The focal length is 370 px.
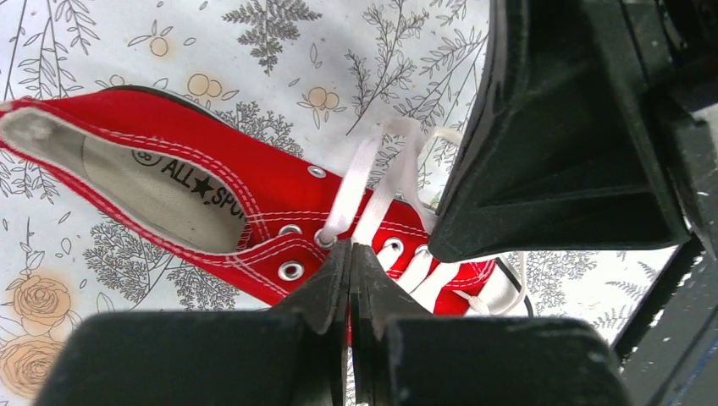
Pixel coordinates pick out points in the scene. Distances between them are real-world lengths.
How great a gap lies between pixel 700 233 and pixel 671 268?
22.7 cm

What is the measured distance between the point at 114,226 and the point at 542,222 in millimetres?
203

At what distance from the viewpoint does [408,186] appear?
0.595 feet

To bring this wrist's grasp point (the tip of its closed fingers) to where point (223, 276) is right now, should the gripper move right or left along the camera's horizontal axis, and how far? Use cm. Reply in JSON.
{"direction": "left", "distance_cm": 5.2}

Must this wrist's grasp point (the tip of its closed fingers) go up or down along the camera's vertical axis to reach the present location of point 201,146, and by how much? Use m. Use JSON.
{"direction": "up", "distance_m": 0.042}

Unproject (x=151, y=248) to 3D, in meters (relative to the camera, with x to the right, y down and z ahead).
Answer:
(-0.113, 0.022, 0.196)

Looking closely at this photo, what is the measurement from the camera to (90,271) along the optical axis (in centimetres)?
19.3

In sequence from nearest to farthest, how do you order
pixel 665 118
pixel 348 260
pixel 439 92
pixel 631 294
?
pixel 665 118 → pixel 348 260 → pixel 439 92 → pixel 631 294

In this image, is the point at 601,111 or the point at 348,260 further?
the point at 348,260

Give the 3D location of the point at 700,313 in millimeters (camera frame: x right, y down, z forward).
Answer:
(259, 81, 275)

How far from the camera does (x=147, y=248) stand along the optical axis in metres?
0.195

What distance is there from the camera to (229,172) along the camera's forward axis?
0.455 feet

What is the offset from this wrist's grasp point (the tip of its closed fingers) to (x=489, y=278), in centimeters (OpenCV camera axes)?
(6.8, 1.8, 3.7)

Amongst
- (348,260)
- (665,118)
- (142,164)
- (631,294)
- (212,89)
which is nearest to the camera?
(665,118)

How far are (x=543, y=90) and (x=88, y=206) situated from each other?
8.30 inches

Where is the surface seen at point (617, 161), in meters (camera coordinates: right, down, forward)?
(0.068, -0.012, 0.096)

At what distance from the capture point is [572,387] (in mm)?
29

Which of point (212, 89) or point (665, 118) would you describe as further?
point (212, 89)

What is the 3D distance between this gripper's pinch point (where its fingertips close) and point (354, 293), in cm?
5.8

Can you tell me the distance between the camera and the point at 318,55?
190 millimetres

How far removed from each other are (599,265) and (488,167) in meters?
0.198

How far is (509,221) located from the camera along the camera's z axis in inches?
4.99

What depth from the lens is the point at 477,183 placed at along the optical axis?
11.6 centimetres

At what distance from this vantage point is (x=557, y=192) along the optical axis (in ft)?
0.348

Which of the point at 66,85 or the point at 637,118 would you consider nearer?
the point at 637,118

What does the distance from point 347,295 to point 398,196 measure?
0.090 meters

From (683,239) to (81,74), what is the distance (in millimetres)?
245
